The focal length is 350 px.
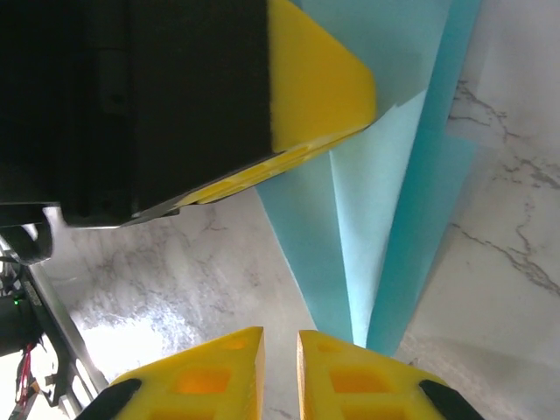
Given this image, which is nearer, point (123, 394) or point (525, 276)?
point (123, 394)

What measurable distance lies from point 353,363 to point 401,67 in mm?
83

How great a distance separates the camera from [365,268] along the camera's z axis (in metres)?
0.12

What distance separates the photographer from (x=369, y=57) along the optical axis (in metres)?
0.11

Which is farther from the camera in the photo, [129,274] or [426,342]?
[129,274]

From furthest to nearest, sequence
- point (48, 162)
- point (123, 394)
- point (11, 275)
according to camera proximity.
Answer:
point (11, 275)
point (48, 162)
point (123, 394)

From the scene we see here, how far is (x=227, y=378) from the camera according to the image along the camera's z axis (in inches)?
2.66

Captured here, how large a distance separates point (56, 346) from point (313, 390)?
353mm

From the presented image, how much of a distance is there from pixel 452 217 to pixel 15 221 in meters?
0.12

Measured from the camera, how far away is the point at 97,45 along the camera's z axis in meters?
0.08

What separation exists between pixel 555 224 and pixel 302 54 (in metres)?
0.07

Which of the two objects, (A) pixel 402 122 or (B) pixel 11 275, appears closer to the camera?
(A) pixel 402 122

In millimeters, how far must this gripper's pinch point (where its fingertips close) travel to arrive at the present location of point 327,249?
43

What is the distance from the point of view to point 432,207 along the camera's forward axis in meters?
0.10

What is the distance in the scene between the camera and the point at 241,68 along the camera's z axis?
75 mm

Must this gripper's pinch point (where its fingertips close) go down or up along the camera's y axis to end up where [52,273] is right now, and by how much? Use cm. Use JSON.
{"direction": "down", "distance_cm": 2.3}

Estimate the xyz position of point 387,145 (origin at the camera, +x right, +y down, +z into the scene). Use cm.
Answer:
(3.3, -2.1, 10.5)

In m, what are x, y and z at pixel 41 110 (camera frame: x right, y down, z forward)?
(-0.055, -0.024, 0.079)

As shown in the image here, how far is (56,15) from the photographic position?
0.258 feet

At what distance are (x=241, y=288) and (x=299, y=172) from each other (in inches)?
2.44

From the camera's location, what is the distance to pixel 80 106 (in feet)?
0.27

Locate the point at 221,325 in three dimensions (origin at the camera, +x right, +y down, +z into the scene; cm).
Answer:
(-2.9, 5.6, 16.9)

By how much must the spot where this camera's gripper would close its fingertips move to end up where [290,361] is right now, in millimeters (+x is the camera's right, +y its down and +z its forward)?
(4, 26, 49)

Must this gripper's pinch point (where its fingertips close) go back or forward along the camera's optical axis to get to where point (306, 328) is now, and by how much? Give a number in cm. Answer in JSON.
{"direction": "forward", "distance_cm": 4.3}

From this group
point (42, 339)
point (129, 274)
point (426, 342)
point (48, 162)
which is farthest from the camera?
point (42, 339)

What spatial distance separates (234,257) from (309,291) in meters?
0.04

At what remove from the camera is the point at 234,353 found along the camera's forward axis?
0.246 ft
